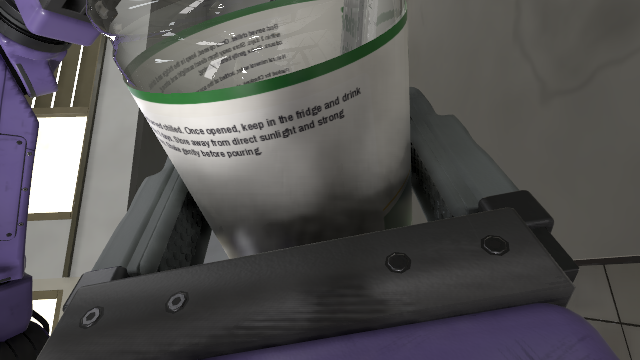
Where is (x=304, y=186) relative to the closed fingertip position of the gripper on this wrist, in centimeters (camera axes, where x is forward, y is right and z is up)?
(-6.5, 0.4, -2.1)

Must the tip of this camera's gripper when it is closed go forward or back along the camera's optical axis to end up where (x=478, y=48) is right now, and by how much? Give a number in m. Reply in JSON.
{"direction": "forward", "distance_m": 0.088}

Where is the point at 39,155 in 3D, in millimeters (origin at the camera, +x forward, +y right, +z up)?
(3824, -3258, 285)

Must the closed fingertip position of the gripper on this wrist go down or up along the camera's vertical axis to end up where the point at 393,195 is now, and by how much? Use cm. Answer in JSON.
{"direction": "down", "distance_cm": 2.4}

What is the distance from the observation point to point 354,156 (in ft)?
0.288

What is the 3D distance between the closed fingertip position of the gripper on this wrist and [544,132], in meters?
0.133

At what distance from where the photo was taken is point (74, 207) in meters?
2.456

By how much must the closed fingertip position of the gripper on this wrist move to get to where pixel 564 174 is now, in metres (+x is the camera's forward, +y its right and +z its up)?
(0.014, 0.132, -0.017)

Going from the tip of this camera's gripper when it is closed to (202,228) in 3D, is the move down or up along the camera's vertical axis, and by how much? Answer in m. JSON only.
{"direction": "down", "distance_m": 0.038}

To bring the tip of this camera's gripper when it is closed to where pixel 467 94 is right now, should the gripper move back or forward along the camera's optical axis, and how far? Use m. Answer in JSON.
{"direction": "forward", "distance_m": 0.106}

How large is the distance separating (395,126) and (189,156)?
0.058 m

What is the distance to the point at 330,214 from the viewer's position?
0.096 metres

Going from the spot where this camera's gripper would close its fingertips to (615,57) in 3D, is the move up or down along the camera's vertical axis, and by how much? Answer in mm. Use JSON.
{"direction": "up", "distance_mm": 32}

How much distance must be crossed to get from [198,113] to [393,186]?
63 mm

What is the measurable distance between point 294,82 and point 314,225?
0.143 ft

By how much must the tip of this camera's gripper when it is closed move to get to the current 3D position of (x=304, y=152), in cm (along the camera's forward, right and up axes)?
(-7.1, 0.5, -1.3)

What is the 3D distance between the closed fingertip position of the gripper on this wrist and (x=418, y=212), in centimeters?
26.2

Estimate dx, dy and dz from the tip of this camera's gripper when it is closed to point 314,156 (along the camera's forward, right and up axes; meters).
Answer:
(-0.070, 0.007, -0.014)

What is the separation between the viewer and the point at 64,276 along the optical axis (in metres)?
2.315

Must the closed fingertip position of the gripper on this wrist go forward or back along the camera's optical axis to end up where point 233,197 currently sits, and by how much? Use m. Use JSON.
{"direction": "back", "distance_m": 0.060}
